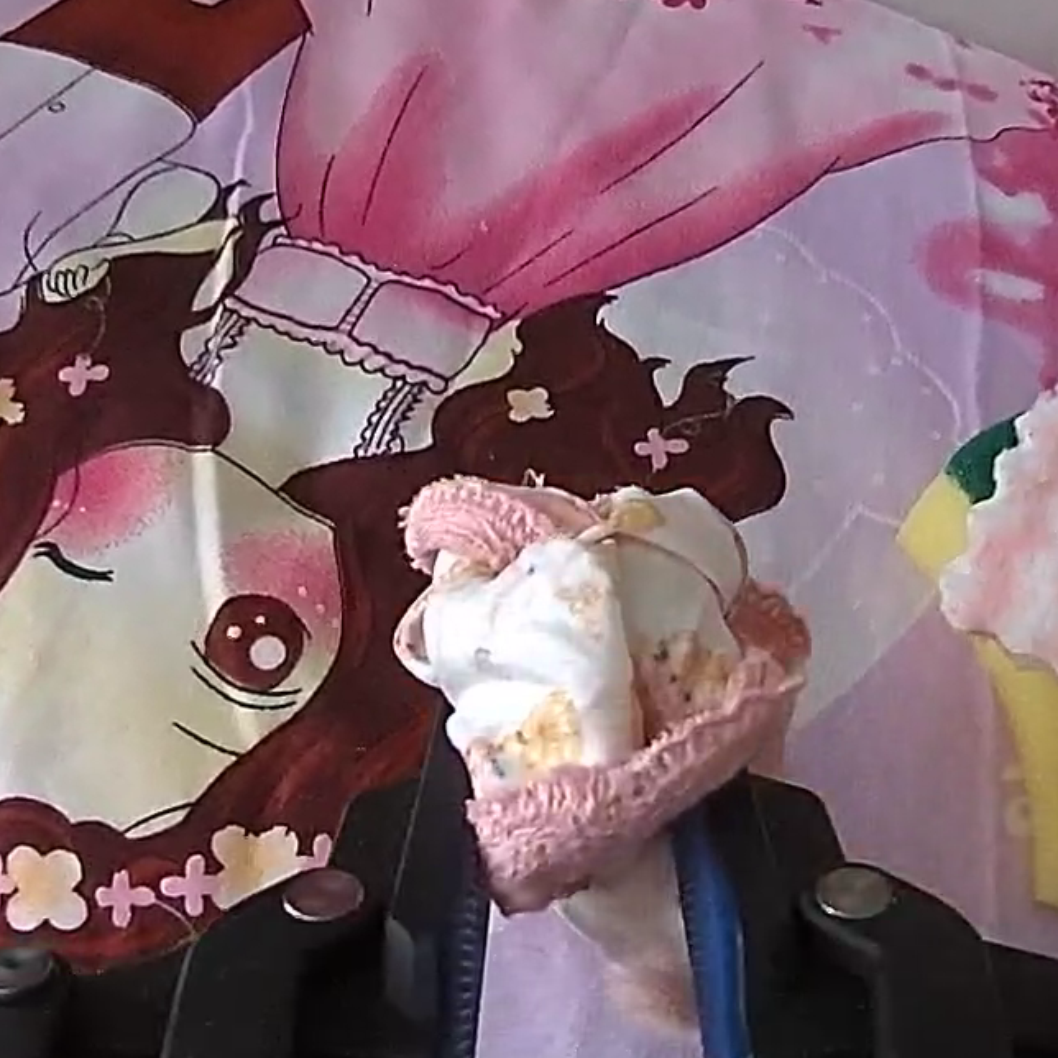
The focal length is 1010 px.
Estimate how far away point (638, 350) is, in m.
0.221
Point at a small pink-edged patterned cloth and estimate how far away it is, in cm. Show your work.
Pixel: (607, 654)
Endpoints: (501, 907), (640, 490)
Apparent span = √((640 − 501)² + (907 − 490)²) = 440 px
Actual span ≈ 4.3 cm
Distance from the camera = focal length × actual span ÷ apparent span = 1010 × 4.3 ÷ 440 = 9.9 cm
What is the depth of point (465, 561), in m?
0.105
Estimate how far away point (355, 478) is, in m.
0.196
